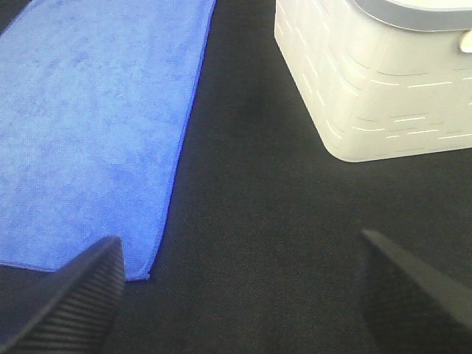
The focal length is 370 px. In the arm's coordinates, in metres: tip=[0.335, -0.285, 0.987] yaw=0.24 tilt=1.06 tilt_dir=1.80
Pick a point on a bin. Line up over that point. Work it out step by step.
Bin: pixel (368, 80)
Where the gripper would land: below the picture
Gap right in the picture ≈ 0.126 m
Gap up in the picture ≈ 0.218 m
Picture right, in the arm's axes = (cos(yaw), sin(yaw)) = (cos(0.24), sin(0.24)) = (0.971, 0.238)
Picture up, in the arm's axes = (-sin(yaw), cos(yaw)) = (-0.238, 0.971)
Move = gap right * picture right + gap up * picture up = 0.126 * (0.971, 0.238) + 0.218 * (-0.238, 0.971) = (0.070, 0.242) m
Target = tip + move = (0.335, -0.285) + (0.070, 0.242) = (0.405, -0.043) m
Length of the move = sqrt(0.070^2 + 0.242^2) = 0.252 m
Already lined up (within 0.02 m)? 0.252 >= 0.02, so no
